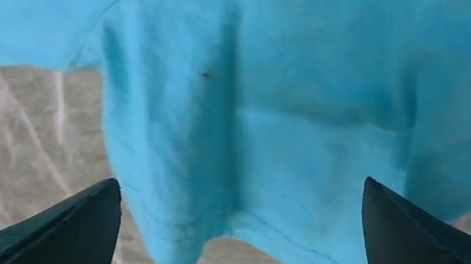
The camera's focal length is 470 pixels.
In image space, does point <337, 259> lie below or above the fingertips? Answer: Point <337, 259> appears below the fingertips in the picture.
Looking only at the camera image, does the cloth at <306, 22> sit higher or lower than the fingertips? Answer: The cloth at <306, 22> is higher in the camera image.
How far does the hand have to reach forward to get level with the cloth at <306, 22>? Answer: It's 0.037 meters.
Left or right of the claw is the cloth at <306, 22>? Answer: For the cloth at <306, 22>, it's right.
